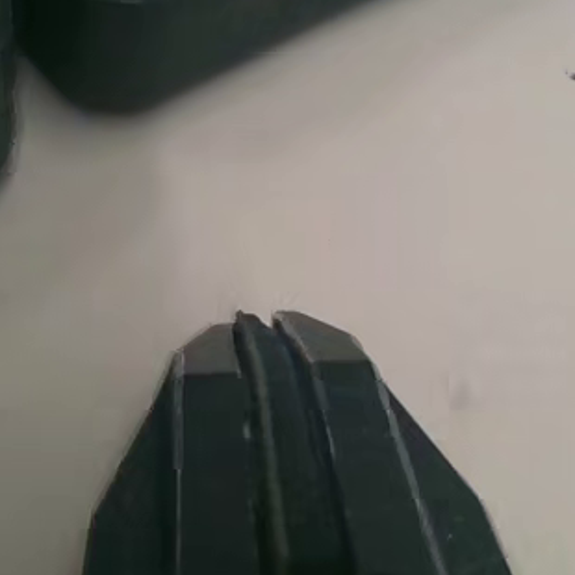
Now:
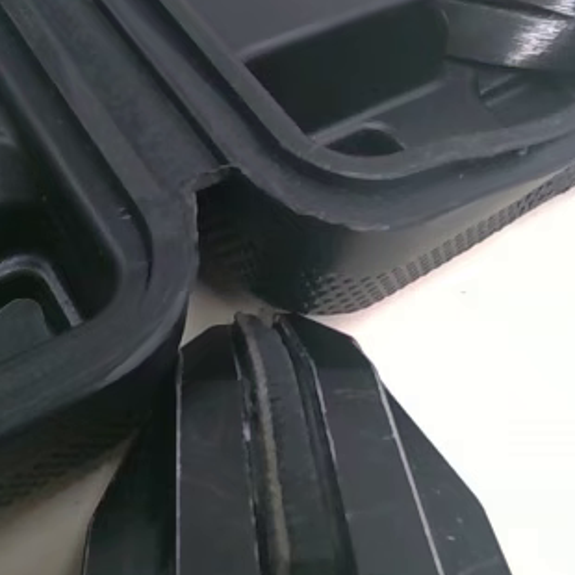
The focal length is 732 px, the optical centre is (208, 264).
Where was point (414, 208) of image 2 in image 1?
out of view
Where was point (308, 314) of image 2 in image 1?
[129, 107]
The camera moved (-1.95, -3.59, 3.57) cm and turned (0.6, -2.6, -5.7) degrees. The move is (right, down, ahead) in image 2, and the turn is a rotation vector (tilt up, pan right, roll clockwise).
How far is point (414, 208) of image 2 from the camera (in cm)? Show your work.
Match in image 1: out of view, so can't triangulate
Depth by eye ≈ 7.9 cm
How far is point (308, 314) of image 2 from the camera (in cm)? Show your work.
Match in image 1: (129, 107)
Lens distortion: small
Corrected for the turn = (129, 107) rotated by (-0.6, 2.6, 5.7) degrees = (178, 110)
Disparity in y = 110 − 314 = -204 px
Pixels from centre = 110 − 264 = -154 px
Depth = (focal length × move down − pixels from centre × move ahead) ÷ disparity = (732 × (-3.59) − (-154) × 3.57) ÷ (-204) = (-2627.88 − (-549.78)) ÷ (-204) = -2078.1 ÷ (-204) = 10.2 cm
